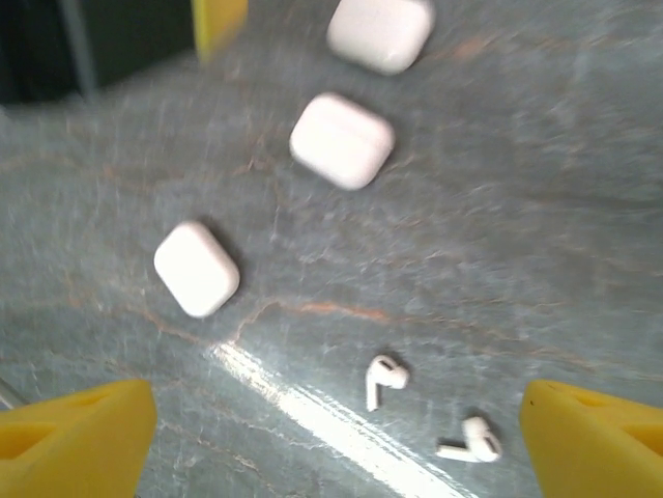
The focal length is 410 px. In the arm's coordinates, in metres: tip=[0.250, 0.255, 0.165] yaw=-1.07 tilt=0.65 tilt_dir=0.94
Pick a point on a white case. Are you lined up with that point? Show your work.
White case: pixel (383, 35)
Spot straight below the gripper: (414, 336)
Offset right in the image ≈ -0.011 m
Offset up in the image ≈ 0.174 m
Image right, in the arm's axes = (cos(yaw), sin(yaw)) = (cos(-1.07), sin(-1.07)) = (0.480, -0.877)
Image up, in the arm's axes = (-sin(yaw), cos(yaw)) = (0.877, 0.480)
Move = offset right × image right + offset up × image up = -0.011 × (0.480, -0.877) + 0.174 × (0.877, 0.480) = (0.147, 0.093) m
Goal = tip + move = (0.250, 0.255) + (0.147, 0.093) = (0.397, 0.348) m
Distance to move = √(0.147² + 0.093²) = 0.174 m
Lined up (within 0.02 m)? 0.174 ≥ 0.02, so no
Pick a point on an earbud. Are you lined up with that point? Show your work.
Earbud: pixel (385, 372)
Spot straight below the gripper: (414, 336)
Offset right in the image ≈ -0.015 m
Offset up in the image ≈ -0.019 m
Image right, in the arm's axes = (cos(yaw), sin(yaw)) = (cos(-1.07), sin(-1.07)) = (0.480, -0.877)
Image up, in the arm's axes = (-sin(yaw), cos(yaw)) = (0.877, 0.480)
Move = offset right × image right + offset up × image up = -0.015 × (0.480, -0.877) + (-0.019) × (0.877, 0.480) = (-0.024, 0.004) m
Goal = tip + move = (0.250, 0.255) + (-0.024, 0.004) = (0.226, 0.259) m
Distance to move = √((-0.024)² + 0.004²) = 0.024 m
Lined up (within 0.02 m)? 0.024 ≥ 0.02, so no
